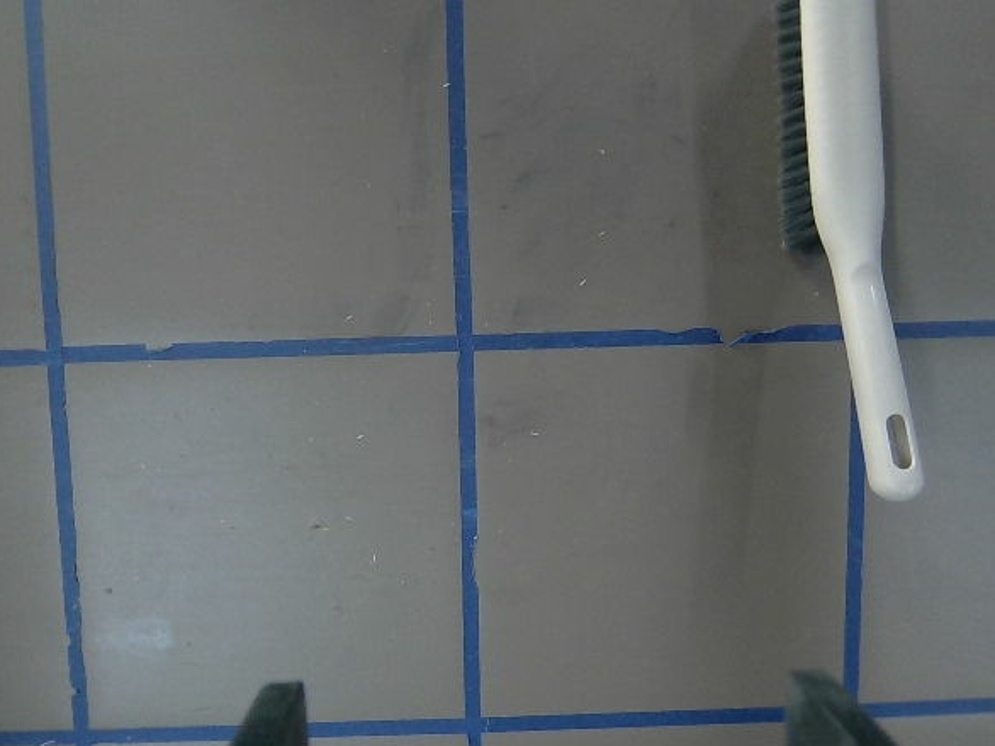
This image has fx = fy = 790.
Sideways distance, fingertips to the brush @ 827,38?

right by 6.3 in

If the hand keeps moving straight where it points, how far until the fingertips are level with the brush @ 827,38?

about 10.2 in

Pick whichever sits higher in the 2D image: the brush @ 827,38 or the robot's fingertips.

the brush @ 827,38

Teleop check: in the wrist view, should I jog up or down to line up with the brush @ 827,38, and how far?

up by 8.6 in

